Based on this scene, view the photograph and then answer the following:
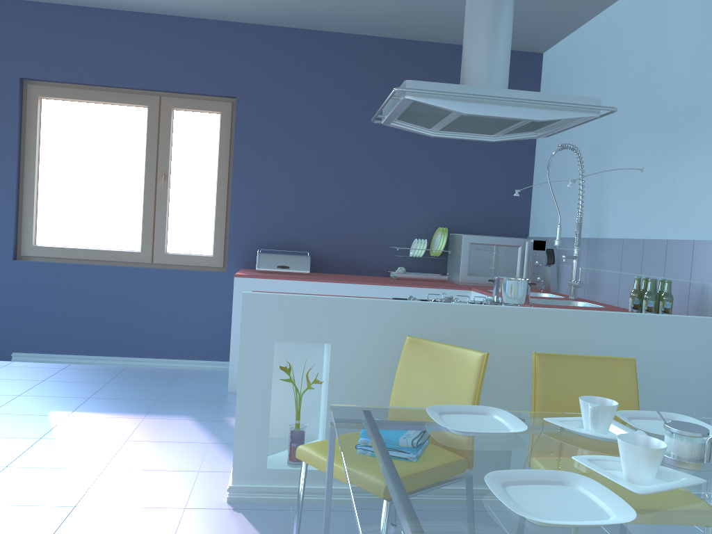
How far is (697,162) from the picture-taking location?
9.13ft

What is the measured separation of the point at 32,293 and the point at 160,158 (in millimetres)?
1310

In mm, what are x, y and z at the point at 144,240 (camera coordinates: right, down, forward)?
(-1519, -193, 4438)

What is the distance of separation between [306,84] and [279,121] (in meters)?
0.33

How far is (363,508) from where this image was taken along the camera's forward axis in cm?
102

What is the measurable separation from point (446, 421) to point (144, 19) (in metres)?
3.89

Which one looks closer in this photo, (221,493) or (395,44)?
(221,493)

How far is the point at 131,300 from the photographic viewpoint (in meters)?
4.41

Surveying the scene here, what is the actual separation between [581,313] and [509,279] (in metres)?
0.31

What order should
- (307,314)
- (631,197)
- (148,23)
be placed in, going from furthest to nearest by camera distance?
(148,23) > (631,197) > (307,314)

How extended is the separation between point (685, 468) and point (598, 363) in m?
0.72

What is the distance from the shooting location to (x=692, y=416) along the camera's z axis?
2.54 meters

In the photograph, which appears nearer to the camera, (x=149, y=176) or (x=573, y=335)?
(x=573, y=335)

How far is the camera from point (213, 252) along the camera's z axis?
4.49 metres

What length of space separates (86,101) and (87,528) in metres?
3.22

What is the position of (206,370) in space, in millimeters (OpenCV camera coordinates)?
(-1085, 748, 4466)

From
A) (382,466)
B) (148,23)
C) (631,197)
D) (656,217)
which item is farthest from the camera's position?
(148,23)

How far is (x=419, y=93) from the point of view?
2.37 metres

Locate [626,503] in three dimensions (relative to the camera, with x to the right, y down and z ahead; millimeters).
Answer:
(465, 407, 1062)

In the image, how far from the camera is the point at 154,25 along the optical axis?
4.32 m

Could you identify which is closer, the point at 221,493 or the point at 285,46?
the point at 221,493

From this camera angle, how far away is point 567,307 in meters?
3.10

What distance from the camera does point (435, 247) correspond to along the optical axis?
4496 mm
